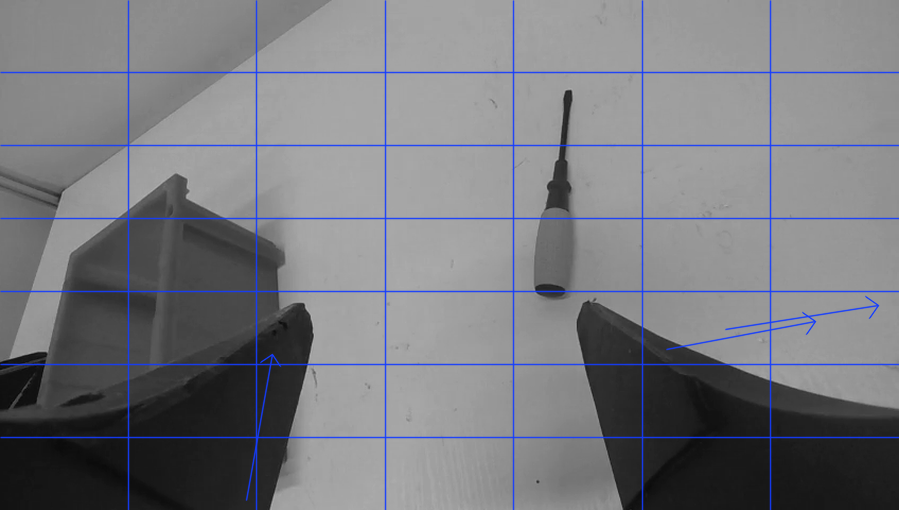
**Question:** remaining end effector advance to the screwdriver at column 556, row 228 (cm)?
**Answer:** 11.6 centimetres

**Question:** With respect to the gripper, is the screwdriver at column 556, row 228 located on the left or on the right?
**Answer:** Right

